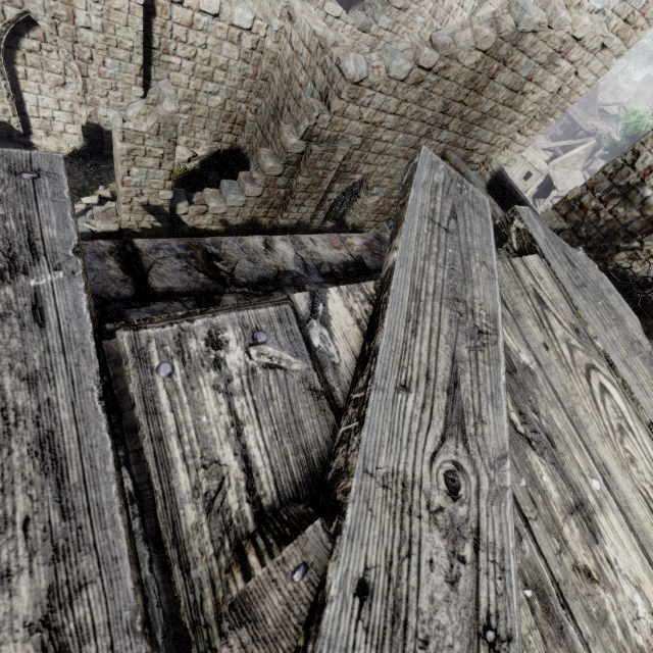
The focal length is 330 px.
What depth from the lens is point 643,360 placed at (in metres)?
2.01

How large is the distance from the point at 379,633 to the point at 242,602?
0.31 metres

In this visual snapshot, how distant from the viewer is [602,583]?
1.26 meters

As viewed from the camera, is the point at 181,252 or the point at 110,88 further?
the point at 110,88

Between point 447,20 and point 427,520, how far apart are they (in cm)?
2268

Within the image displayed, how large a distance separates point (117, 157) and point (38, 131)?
652cm

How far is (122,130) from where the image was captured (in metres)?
7.82

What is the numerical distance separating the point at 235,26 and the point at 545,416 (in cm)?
1505

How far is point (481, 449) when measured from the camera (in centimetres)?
108

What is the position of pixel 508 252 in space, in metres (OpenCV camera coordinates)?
(5.84, -2.37, 10.48)

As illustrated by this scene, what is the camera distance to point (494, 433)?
1.14m

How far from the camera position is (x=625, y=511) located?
1.48m

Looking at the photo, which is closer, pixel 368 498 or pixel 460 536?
pixel 368 498

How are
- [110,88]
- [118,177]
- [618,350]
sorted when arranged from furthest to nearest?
1. [110,88]
2. [118,177]
3. [618,350]

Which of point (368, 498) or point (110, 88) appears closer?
point (368, 498)

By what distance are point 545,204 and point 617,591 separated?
39524 mm

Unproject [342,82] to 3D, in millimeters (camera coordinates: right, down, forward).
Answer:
(454, -7017, 9375)

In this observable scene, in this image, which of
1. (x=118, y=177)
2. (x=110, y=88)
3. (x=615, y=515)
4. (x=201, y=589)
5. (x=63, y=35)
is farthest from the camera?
(x=110, y=88)

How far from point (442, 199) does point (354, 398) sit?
4.22 ft

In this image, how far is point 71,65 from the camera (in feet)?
34.6

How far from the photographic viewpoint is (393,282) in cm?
128

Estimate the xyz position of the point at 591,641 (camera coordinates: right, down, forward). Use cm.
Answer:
(93, 110, 114)

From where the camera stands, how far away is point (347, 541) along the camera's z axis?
2.58 ft
